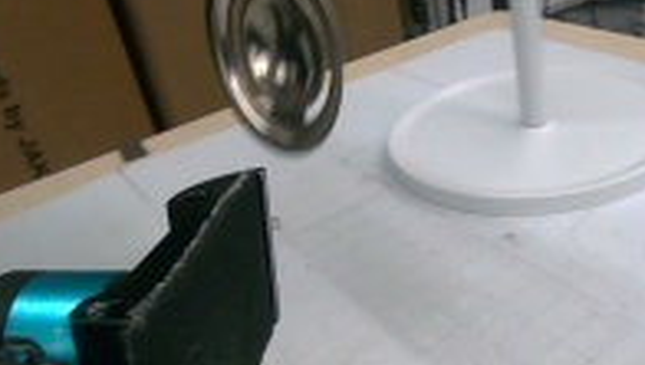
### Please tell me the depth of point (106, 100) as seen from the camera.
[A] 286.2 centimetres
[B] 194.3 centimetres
[B] 194.3 centimetres

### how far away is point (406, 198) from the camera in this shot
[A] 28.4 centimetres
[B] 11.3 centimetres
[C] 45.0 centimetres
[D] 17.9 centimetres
[C] 45.0 centimetres

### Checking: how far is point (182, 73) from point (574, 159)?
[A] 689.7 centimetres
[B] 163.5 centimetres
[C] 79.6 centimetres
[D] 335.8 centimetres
[B] 163.5 centimetres

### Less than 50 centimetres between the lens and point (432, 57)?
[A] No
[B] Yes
[A] No

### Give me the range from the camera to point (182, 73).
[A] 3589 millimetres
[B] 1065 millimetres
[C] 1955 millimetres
[C] 1955 millimetres

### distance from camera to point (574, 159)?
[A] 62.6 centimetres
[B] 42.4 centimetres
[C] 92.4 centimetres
[B] 42.4 centimetres

